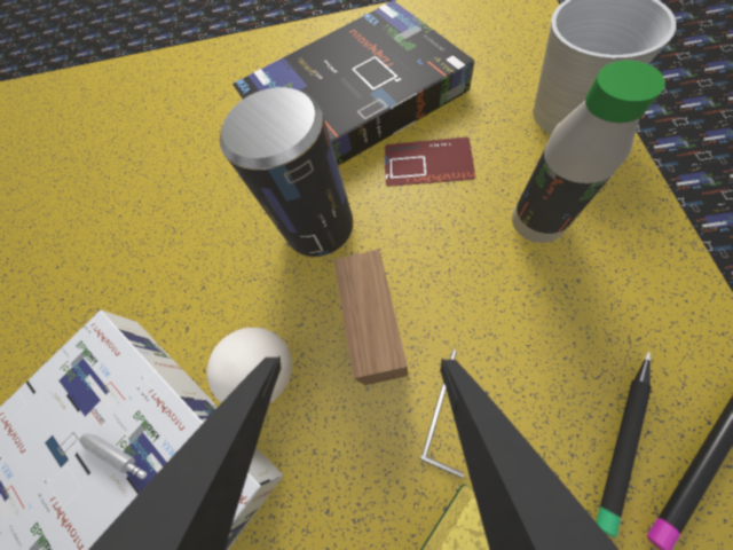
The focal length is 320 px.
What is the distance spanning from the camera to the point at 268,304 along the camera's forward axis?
0.917ft

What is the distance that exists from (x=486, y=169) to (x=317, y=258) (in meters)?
0.181

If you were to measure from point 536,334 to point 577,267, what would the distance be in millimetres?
67

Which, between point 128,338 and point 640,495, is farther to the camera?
point 128,338

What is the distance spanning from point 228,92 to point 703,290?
516mm

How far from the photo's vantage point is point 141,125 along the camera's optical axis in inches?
15.72

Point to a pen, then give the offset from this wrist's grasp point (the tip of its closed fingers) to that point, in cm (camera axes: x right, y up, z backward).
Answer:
[625,452], offset (16.2, -7.0, -5.6)

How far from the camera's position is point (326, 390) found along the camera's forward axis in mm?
245

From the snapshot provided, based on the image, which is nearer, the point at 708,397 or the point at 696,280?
the point at 708,397

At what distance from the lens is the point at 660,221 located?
0.866 feet

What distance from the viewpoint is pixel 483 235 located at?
279mm

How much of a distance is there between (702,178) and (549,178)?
56.37 inches

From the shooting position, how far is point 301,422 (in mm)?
238

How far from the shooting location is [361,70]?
1.104 ft

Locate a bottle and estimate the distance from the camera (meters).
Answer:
(585, 149), 0.184 meters

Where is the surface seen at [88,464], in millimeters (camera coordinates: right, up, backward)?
(-180, -123, -208)

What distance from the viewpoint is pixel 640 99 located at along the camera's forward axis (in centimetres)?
15.6

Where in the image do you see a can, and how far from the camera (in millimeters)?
(290,167), 188 millimeters

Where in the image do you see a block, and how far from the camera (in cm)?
[370,319], 20.8 cm

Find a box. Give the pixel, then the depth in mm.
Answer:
(111, 406), 221 mm

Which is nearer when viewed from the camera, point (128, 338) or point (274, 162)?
point (274, 162)

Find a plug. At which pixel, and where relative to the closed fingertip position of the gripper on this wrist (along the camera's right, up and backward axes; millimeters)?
(110, 454), offset (-158, -73, -59)

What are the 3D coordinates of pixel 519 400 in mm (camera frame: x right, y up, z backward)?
(107, -88, -225)
